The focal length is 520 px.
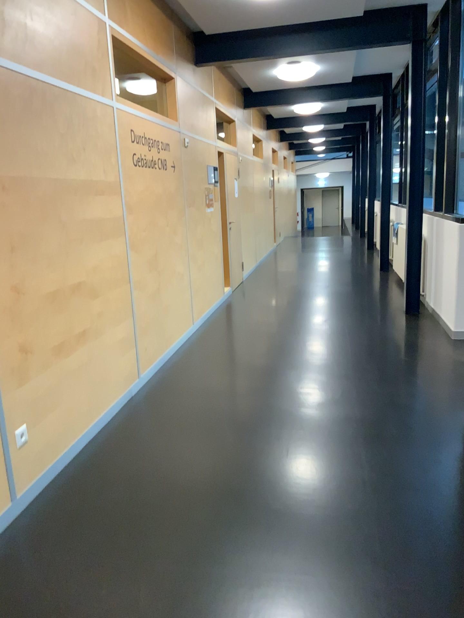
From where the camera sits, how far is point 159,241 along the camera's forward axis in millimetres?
4398

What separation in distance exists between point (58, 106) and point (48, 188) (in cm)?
49

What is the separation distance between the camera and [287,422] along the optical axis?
3264 millimetres

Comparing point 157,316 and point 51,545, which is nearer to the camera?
point 51,545

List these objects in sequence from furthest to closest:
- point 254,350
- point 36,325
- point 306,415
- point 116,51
point 254,350
point 116,51
point 306,415
point 36,325

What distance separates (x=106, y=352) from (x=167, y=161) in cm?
206

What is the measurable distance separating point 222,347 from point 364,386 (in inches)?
63.5

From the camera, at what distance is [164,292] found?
4.57 m

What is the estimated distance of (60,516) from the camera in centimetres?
240

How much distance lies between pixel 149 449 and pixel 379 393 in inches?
65.6

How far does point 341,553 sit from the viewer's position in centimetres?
206

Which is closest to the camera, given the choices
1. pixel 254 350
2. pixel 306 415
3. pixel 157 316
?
pixel 306 415

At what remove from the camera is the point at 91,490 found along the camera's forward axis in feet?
8.54

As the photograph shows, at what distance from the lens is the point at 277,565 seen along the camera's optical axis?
202 cm

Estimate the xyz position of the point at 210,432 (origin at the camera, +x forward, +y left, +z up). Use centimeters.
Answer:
(319, 13, -81)

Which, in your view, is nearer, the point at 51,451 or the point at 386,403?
the point at 51,451

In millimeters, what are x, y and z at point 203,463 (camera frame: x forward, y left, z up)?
(2811, 153, -881)

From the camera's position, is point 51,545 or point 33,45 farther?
point 33,45

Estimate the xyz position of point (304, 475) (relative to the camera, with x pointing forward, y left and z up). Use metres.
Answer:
(2.63, -0.38, -0.89)

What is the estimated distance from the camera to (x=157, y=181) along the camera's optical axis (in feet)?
14.4

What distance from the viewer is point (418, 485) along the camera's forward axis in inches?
98.6

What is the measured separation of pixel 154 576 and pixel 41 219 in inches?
68.5

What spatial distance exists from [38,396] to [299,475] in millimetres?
1379
